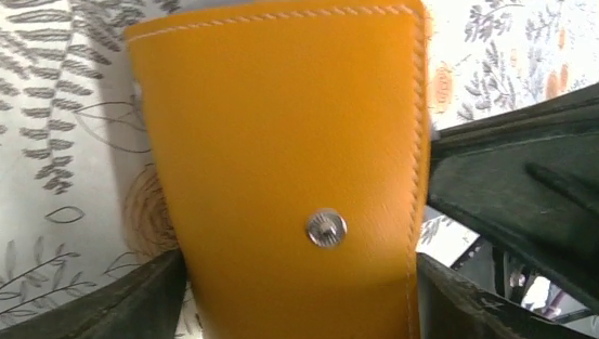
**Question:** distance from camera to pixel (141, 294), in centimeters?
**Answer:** Close to 10.5 cm.

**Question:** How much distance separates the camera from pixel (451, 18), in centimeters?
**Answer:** Looks like 28.2 cm.

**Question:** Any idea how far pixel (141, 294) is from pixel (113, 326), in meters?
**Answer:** About 0.016 m apart.

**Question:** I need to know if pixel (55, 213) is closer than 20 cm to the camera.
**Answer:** Yes.

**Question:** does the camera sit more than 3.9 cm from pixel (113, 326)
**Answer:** Yes.

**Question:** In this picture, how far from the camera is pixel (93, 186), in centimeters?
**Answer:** The camera is 13.0 cm from pixel (93, 186).

